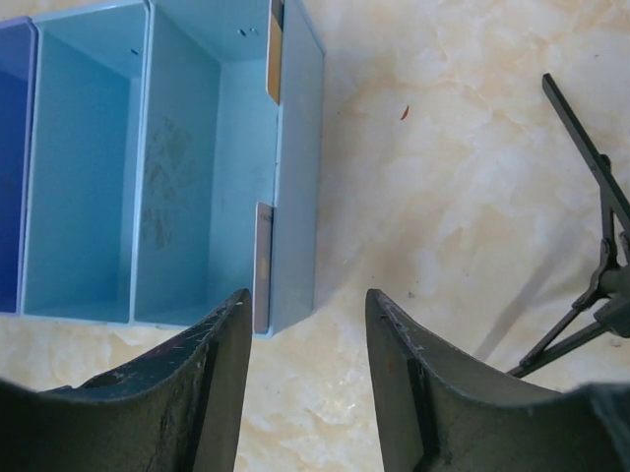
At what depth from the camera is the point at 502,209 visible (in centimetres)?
22.6

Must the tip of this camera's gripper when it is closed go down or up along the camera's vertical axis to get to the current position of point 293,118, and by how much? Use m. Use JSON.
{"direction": "up", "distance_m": 0.078}

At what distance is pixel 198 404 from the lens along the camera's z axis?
3.05 inches

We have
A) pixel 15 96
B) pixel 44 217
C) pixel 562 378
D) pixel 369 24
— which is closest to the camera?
pixel 562 378

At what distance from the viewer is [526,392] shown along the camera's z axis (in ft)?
0.215

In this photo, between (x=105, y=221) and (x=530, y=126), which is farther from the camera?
(x=105, y=221)

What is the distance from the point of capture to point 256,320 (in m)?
0.172

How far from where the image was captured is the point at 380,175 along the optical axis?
0.812 ft

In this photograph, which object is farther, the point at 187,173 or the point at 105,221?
the point at 105,221

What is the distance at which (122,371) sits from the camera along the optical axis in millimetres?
80

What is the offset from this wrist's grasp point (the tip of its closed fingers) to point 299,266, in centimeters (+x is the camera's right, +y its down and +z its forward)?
(-0.6, -0.5, 7.6)

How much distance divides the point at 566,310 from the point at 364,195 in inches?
4.81

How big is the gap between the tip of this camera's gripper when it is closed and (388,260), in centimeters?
10.4

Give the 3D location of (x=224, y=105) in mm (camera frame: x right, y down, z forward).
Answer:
(-57, -83, 271)

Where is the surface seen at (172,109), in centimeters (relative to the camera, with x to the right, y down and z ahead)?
(-7.5, -6.7, 22.5)

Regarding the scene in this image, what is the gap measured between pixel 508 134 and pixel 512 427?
21.5cm

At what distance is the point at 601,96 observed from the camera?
0.215 metres

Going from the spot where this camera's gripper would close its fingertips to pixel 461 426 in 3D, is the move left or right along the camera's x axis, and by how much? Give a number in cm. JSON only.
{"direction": "right", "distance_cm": 2.0}

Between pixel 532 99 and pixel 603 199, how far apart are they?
70 millimetres

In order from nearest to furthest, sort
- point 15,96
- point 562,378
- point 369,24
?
point 562,378 < point 369,24 < point 15,96

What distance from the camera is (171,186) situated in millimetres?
226

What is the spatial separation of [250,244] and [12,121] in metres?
0.192

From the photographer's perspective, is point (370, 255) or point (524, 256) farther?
point (370, 255)

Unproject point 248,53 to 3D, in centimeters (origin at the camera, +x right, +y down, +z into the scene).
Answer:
(-4.0, -11.1, 26.0)

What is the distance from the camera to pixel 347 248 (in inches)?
9.87

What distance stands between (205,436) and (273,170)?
0.644 feet

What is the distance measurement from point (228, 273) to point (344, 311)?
0.074 meters
